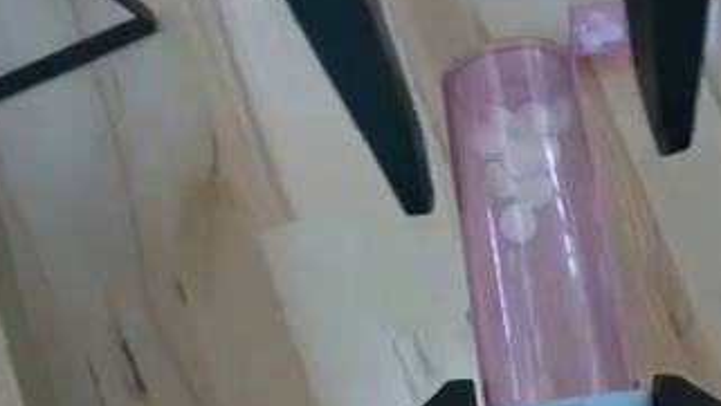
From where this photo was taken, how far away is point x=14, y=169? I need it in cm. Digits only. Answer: 40.5
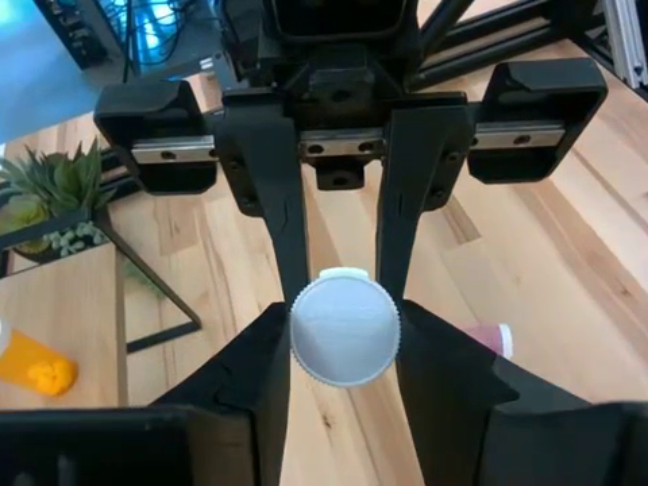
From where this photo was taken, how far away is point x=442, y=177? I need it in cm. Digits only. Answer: 16.8
